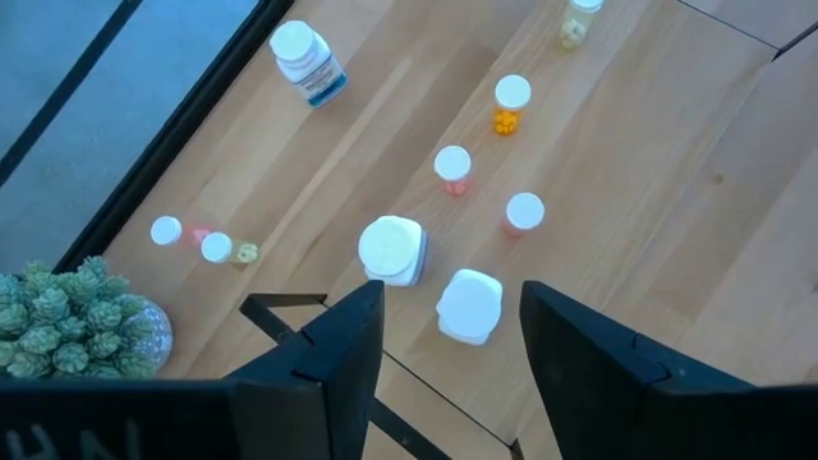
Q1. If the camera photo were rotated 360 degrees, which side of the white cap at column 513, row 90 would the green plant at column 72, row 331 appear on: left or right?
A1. left

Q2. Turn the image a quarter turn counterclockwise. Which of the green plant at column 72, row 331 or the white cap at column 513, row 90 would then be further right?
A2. the green plant

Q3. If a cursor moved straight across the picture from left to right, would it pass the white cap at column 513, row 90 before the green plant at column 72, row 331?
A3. no

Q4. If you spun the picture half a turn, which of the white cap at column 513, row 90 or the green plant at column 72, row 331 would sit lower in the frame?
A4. the white cap

